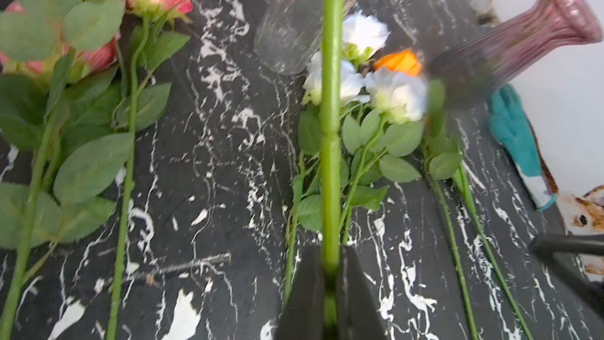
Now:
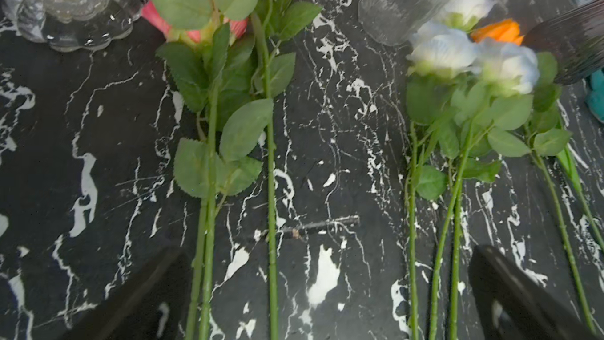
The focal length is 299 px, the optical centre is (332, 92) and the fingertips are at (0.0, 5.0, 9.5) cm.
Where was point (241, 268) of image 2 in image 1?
[72, 326]
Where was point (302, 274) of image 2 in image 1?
[152, 325]
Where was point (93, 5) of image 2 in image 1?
out of view
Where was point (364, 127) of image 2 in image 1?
[248, 158]
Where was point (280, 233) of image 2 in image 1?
[130, 281]
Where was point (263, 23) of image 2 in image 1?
[134, 52]
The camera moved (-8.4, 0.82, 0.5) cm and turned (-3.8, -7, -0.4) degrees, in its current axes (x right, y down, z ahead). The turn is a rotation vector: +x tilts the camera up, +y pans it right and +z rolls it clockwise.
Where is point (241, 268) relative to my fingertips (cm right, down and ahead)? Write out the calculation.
Match in image 1: (72, 326)
Lens distortion: small
Corrected for the turn = (72, 326) rotated by (3.8, 7, 0.4) degrees = (138, 276)
Parallax in x = 138 - 241 = -103 px
Pixels from centre = 138 - 332 = -194 px
Depth = (focal length * move right - pixels from centre * move ahead) / parallax = (299 * (-8.4) - (-194) * 0.5) / (-103) = (-2511.6 - (-97)) / (-103) = -2414.6 / (-103) = 23.4 cm
Right of the camera: about -7.1 cm
Down from the camera: about 12.9 cm
Offset = (right, down, depth) - fingertips = (-7.1, 12.9, 23.4) - (0.0, 5.0, 9.5) = (-7.1, 7.9, 13.9) cm
Between the fingers? no
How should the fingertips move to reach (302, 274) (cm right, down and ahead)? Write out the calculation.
Match in image 1: (152, 325)
Lens distortion: small
Corrected for the turn = (152, 325) rotated by (3.8, 7, 0.4) degrees = (204, 281)
Parallax in x = 204 - 302 = -98 px
Pixels from centre = 204 - 332 = -128 px
Depth = (focal length * move right - pixels from centre * move ahead) / parallax = (299 * (-8.4) - (-128) * 0.5) / (-98) = (-2511.6 - (-64)) / (-98) = -2447.6 / (-98) = 25.0 cm
Right of the camera: about -2.5 cm
Down from the camera: about 14.3 cm
Offset = (right, down, depth) - fingertips = (-2.5, 14.3, 25.0) - (0.0, 5.0, 9.5) = (-2.5, 9.3, 15.5) cm
Between the fingers? no
